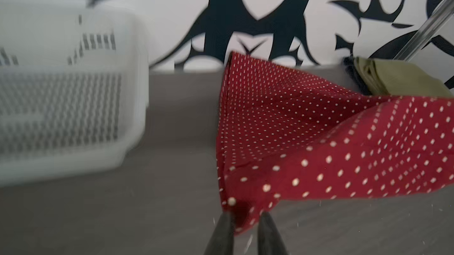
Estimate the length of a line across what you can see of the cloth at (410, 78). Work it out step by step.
Actual size ≈ 21.1 cm
Edge pixels: (359, 75), (441, 81)
Size in pixels = sqrt((441 - 359)^2 + (81 - 75)^2) = 82 px
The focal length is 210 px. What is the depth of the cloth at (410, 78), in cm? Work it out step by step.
Distance from the camera = focal length * actual size / size in pixels = 210 * 21.1 / 82 = 54.0 cm
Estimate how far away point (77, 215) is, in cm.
26.9
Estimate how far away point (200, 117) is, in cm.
40.8
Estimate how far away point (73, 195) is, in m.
0.281
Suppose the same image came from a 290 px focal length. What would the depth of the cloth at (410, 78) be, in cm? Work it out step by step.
Distance from the camera = focal length * actual size / size in pixels = 290 * 21.1 / 82 = 74.6 cm
